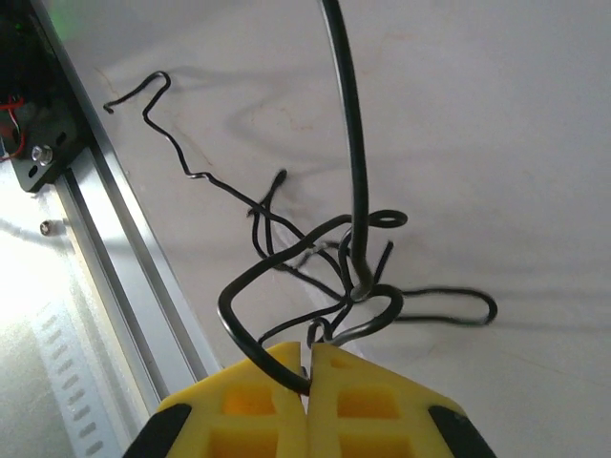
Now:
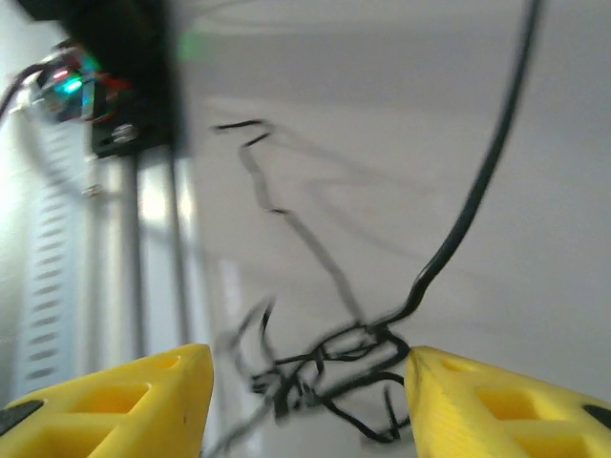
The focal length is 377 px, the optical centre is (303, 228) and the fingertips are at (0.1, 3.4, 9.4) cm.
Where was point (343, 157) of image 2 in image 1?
[257, 71]
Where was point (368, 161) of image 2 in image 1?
[286, 62]
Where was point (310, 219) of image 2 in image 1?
[246, 165]
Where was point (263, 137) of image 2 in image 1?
[162, 92]
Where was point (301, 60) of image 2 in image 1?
out of view
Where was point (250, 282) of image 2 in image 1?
[217, 260]
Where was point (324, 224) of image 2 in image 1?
[262, 164]
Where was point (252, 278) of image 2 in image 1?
[216, 255]
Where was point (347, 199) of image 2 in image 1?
[278, 122]
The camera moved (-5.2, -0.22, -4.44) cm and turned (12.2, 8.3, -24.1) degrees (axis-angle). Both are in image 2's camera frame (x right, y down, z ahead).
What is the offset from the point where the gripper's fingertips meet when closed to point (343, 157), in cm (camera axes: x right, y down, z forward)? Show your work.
Match in image 1: (257, 71)
Lens distortion: small
Without the rotation = (257, 71) rotated by (-12.2, -8.3, 24.1) degrees = (256, 139)
Disparity in x = 256 − 343 = -87 px
Pixels from centre = 256 − 303 = -47 px
Depth = (focal length × move right − pixels from centre × move ahead) / disparity = (377 × (-5.2) − (-47) × (-4.44)) / (-87) = (-1960.4 − 208.68) / (-87) = -2169.08 / (-87) = 24.9 cm
Right of the camera = (x − centre x) × depth / focal length = (343 − 303) × 24.9 / 377 = 2.6 cm
Down from the camera = (y − centre y) × depth / focal length = (157 − 228) × 24.9 / 377 = -4.7 cm
From the fingertips = (right, down, depth) − fingertips = (2.6, -4.7, 24.9) − (0.1, 3.4, 9.4) = (2.5, -8.1, 15.5) cm
If I closed now, would that point be between the fingertips? no
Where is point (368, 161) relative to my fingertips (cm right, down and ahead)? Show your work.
Match in image 1: (286, 62)
Lens distortion: small
Without the rotation = (286, 62) rotated by (-12.2, -8.3, 24.1) degrees = (284, 144)
Disparity in x = 284 − 368 = -84 px
Pixels from centre = 284 − 303 = -19 px
Depth = (focal length × move right − pixels from centre × move ahead) / disparity = (377 × (-5.2) − (-19) × (-4.44)) / (-84) = (-1960.4 − 84.36) / (-84) = -2044.76 / (-84) = 24.3 cm
Right of the camera = (x − centre x) × depth / focal length = (368 − 303) × 24.3 / 377 = 4.2 cm
Down from the camera = (y − centre y) × depth / focal length = (161 − 228) × 24.3 / 377 = -4.3 cm
From the fingertips = (right, down, depth) − fingertips = (4.2, -4.3, 24.3) − (0.1, 3.4, 9.4) = (4.1, -7.7, 14.9) cm
If I closed now, would that point be between the fingertips? no
